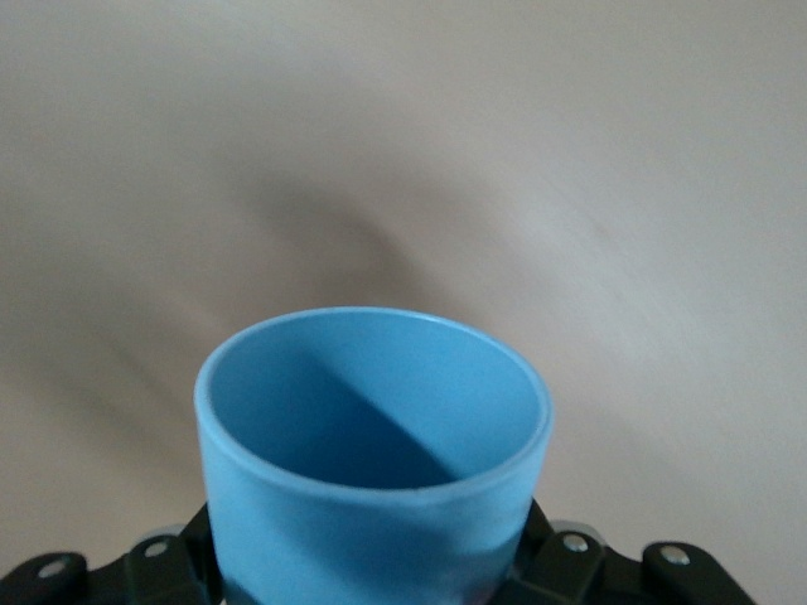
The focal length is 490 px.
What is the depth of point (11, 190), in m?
0.290
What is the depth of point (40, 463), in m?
0.326
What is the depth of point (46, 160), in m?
0.284
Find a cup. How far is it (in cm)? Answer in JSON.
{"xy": [373, 437], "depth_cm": 15.9}
